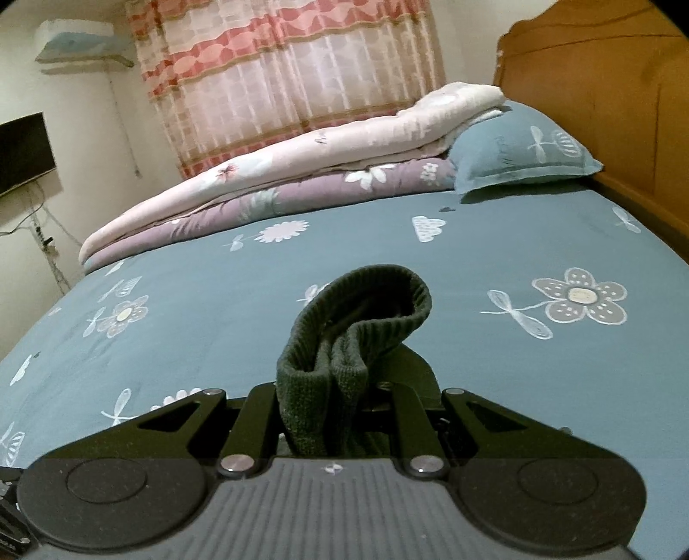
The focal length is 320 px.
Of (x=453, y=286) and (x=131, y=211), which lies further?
(x=131, y=211)

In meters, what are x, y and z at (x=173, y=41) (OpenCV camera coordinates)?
(-1.290, -2.057, 1.728)

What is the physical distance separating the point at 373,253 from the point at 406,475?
56.6 cm

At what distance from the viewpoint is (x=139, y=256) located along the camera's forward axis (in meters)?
1.068

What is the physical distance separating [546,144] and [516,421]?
2.763 ft

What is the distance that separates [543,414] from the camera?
0.819ft

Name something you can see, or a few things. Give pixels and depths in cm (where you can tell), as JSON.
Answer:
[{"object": "wooden headboard", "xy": [603, 86]}, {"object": "pillow", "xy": [517, 151], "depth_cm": 63.6}, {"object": "striped curtain", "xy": [284, 73], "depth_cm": 191.9}]

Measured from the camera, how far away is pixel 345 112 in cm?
206.3

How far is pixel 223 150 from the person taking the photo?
2276mm

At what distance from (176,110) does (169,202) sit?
1744 mm

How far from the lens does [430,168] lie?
0.809 m

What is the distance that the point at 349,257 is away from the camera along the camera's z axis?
0.614 m

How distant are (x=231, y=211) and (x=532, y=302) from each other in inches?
34.85

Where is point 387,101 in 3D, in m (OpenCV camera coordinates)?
(0.384, -1.409, 1.986)

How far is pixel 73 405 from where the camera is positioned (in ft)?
1.385

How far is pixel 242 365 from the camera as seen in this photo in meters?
0.430

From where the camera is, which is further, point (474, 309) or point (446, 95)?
point (446, 95)

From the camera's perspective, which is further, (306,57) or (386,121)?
(306,57)
